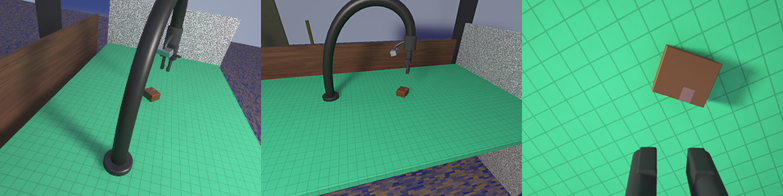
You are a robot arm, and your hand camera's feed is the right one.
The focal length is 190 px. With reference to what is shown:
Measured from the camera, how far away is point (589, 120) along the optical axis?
272 millimetres

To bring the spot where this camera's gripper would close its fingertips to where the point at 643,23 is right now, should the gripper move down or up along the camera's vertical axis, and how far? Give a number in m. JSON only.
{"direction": "up", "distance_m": 0.127}

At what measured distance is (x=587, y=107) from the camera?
26.5 centimetres

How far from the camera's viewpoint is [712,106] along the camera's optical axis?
0.26 meters

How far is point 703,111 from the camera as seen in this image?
261 mm

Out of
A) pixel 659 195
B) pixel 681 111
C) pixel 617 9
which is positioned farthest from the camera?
pixel 659 195

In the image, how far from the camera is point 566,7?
0.22 meters

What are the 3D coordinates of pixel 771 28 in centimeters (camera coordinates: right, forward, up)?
(14.4, 22.4, 8.4)

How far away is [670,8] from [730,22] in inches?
2.96

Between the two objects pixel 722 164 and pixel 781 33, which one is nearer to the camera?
pixel 781 33

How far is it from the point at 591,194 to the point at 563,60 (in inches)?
8.99

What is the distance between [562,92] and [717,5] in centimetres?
23.0

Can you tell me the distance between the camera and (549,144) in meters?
0.29

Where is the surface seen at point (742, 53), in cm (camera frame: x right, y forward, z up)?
(11.4, 23.5, 5.6)

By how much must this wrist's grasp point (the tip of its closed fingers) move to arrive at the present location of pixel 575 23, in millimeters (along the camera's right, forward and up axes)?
(-106, 122, 128)

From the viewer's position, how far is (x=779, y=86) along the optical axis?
24.7 centimetres

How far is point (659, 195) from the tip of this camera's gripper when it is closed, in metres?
0.24

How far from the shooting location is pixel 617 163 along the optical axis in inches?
11.58

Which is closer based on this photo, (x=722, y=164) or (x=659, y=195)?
(x=722, y=164)

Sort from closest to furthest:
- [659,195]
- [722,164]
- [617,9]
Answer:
1. [617,9]
2. [722,164]
3. [659,195]

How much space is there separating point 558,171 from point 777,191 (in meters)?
0.36

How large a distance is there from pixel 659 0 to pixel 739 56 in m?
0.12

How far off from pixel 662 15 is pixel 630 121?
14.9 centimetres

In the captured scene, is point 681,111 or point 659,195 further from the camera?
point 659,195

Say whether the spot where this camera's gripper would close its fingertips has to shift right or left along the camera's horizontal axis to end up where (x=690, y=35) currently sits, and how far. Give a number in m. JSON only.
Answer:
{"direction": "right", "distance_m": 0.036}

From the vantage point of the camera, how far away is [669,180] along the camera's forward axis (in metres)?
0.30

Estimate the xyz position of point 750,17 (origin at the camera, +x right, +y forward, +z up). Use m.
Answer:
(0.118, 0.221, 0.096)
